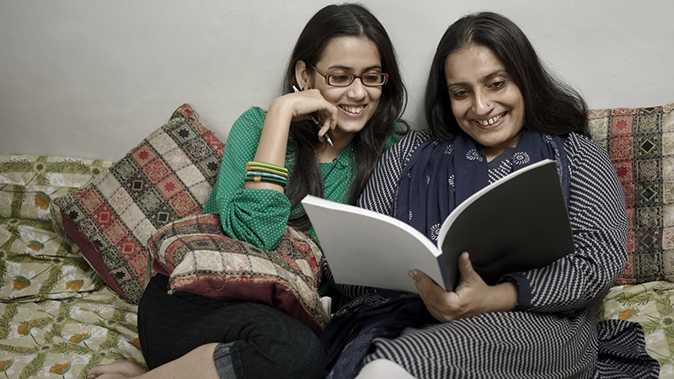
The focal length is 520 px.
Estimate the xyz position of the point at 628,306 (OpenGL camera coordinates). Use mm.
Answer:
(833, -336, -1501)

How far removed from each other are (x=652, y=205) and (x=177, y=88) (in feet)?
5.64

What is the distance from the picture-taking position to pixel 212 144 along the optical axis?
197cm

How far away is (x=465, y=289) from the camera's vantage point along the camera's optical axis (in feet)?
3.67

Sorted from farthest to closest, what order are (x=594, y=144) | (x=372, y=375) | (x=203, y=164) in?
1. (x=203, y=164)
2. (x=594, y=144)
3. (x=372, y=375)

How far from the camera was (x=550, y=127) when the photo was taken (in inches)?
57.9

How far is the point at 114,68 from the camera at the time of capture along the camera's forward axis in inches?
83.0

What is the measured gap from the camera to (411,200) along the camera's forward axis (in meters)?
1.49

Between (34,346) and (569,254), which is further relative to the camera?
(34,346)

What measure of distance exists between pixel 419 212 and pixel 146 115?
128 centimetres

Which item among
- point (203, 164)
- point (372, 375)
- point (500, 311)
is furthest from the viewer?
point (203, 164)

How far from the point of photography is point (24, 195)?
6.75 feet

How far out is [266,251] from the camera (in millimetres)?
1448

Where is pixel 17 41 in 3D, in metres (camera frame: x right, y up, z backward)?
(-1.31, 0.61, -2.15)

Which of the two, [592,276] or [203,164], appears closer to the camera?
[592,276]

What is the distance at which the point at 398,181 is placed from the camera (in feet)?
5.12

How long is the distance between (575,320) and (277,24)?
4.56ft

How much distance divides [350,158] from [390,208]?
0.26 metres

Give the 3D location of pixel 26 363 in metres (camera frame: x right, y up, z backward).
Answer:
(-0.91, -0.51, -1.53)

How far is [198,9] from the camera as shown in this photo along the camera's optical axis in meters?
1.97

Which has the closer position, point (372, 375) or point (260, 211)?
point (372, 375)

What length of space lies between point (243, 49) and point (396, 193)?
0.88 m

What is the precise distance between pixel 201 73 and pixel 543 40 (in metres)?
1.26
